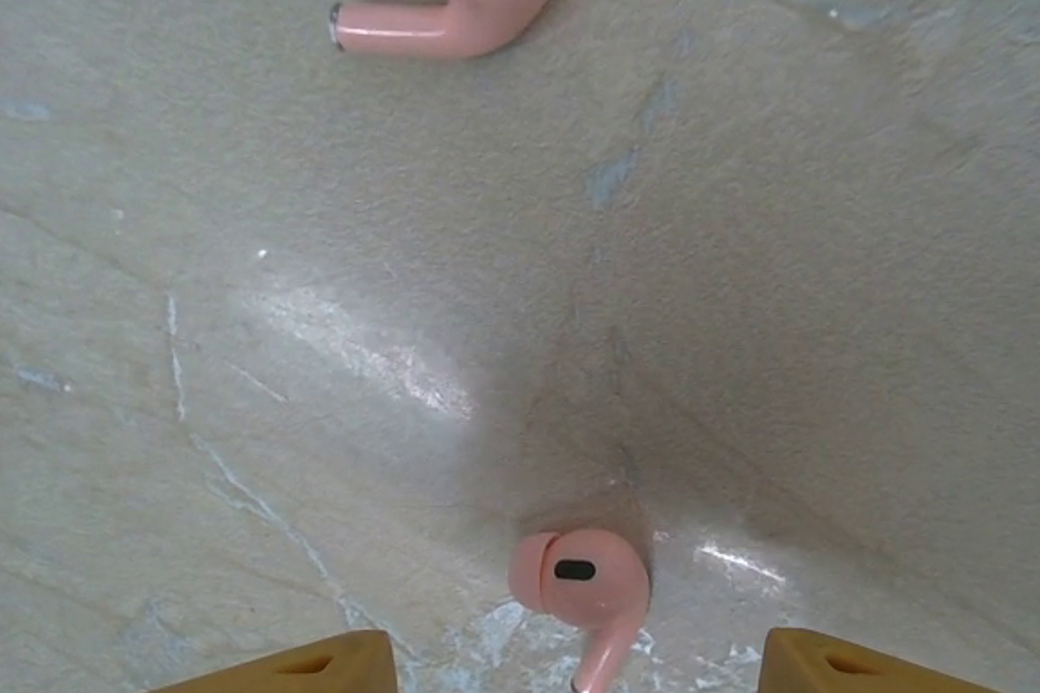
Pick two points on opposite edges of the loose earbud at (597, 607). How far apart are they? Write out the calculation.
Physical size ≈ 2.4 cm
Opposite edges: (548, 531), (627, 654)
Size in pixels = √((627 − 548)² + (654 − 531)²) = 146 px
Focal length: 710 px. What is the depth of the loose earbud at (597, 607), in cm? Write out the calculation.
Distance = focal length × physical size / size in pixels = 710 × 2.4 / 146 = 11.7 cm
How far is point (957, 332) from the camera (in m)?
0.098
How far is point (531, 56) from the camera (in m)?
0.097
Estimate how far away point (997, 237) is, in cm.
9.3
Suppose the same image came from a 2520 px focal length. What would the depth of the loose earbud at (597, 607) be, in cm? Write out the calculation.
Distance = focal length × physical size / size in pixels = 2520 × 2.4 / 146 = 41.4 cm
